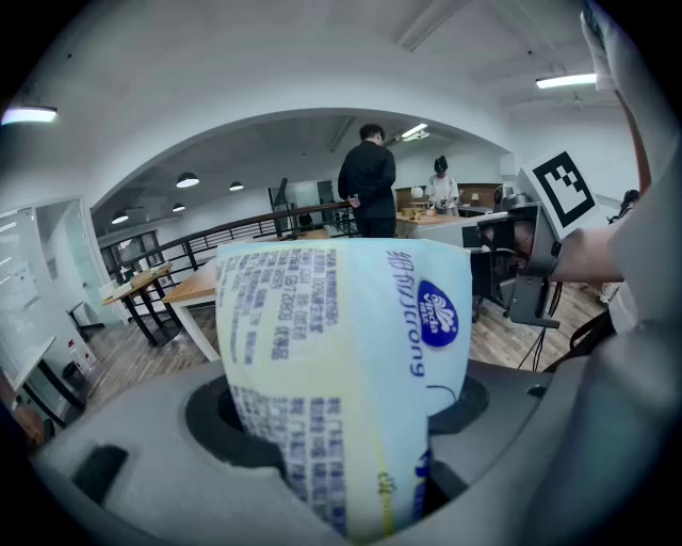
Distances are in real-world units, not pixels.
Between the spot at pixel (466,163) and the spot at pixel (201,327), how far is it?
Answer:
663 centimeters.
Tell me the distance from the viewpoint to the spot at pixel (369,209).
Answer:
138 centimeters.
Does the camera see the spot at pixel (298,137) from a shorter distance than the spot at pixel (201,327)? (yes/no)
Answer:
No.
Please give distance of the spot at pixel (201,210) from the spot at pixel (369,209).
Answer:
603 centimeters.
